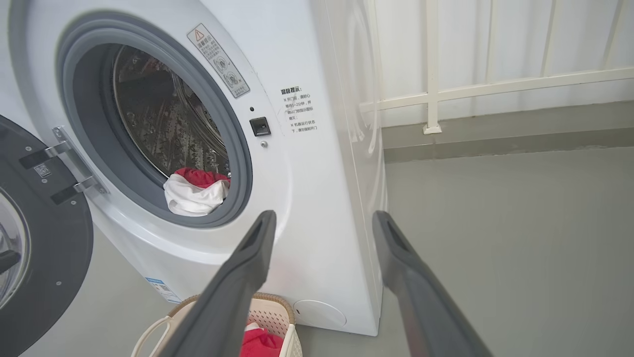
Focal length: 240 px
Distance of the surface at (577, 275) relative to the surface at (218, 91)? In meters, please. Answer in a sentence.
The vector from the surface at (218, 91) to the surface at (577, 275) has a length of 0.740 m.
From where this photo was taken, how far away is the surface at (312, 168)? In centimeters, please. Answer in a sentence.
Along the camera's viewing axis, the surface at (312, 168) is 27.8 cm out.
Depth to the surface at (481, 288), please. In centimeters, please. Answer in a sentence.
Looking through the camera, the surface at (481, 288) is about 50.2 cm away.
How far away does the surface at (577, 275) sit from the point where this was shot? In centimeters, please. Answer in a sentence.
The depth of the surface at (577, 275) is 47.0 cm.
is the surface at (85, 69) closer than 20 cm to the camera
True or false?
False.
